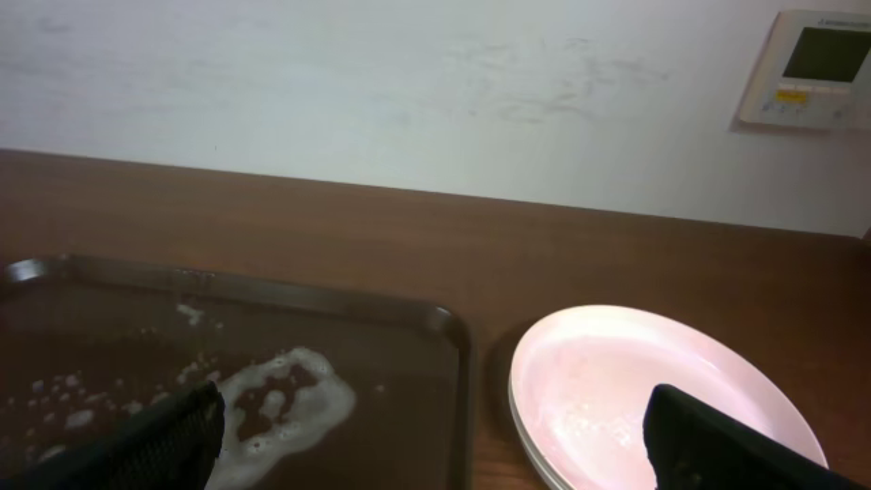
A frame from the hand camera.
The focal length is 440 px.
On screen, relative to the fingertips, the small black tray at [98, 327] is higher.
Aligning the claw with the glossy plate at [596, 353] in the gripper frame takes 131 mm to the right and 155 mm down.
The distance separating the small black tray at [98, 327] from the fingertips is 362 mm.
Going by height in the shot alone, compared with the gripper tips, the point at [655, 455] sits lower.
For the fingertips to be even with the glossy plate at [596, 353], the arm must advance 214 mm.
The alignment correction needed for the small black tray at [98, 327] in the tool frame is 263 mm to the left and 131 mm down.
